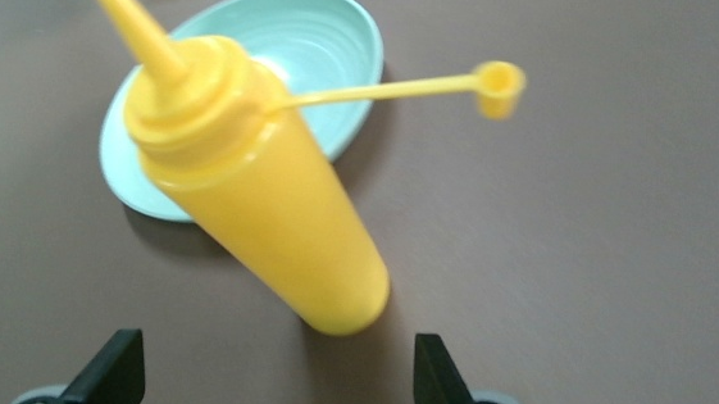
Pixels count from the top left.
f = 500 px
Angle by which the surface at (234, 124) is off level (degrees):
71
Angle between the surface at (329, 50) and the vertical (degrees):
78
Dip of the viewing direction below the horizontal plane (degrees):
55
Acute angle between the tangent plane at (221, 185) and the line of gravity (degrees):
4
